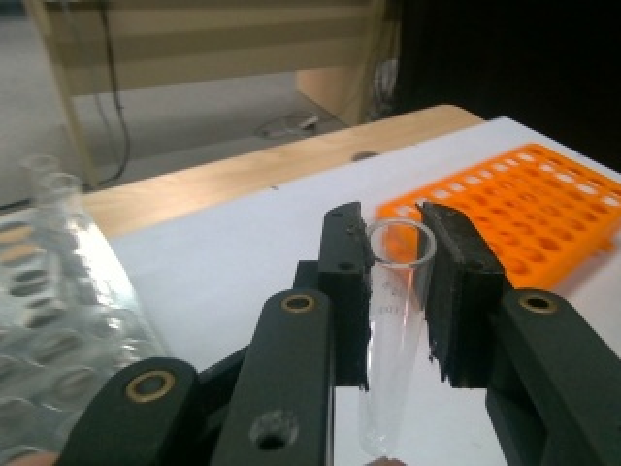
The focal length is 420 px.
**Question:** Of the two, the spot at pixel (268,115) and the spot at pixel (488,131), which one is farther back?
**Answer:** The spot at pixel (268,115).

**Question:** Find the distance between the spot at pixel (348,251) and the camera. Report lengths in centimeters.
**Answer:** 8.9 cm.

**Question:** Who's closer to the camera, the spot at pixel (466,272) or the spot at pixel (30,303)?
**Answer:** The spot at pixel (466,272).

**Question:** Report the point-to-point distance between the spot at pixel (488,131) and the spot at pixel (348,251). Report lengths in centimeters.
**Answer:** 55.2 cm.

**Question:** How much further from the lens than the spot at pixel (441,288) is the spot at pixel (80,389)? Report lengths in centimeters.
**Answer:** 9.2 cm.

